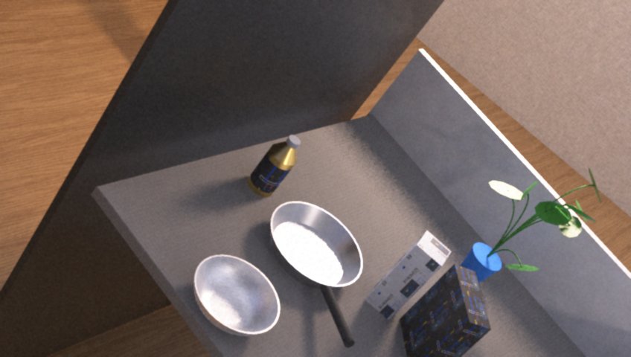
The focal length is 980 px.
**please estimate depth for the bowl near (235,296)
Tell me briefly.**
About 2.0 m.

**How far does the point at (566,18) sit from the box near (408,275)? Answer in a sentence.**
That's roughly 3.3 m.

**camera to the pan near (316,253) distance pls
Answer in a sentence.**
I'd estimate 2.2 m.

**How far is the bowl near (235,296) away from the bottle near (274,166)? Tell me briefly.**
~0.4 m

**Find how much deeper the point at (396,96) is than the bottle near (274,166) in this image. Answer in a sentence.**
The point at (396,96) is farther by 0.5 m.

**What distance is there between the pan near (316,253) and the point at (273,80)? Tell me briefly.**
Around 0.4 m.

**How far away from the viewer does the point at (566,18) sit? Tell me briefly.**
Roughly 5.1 m.

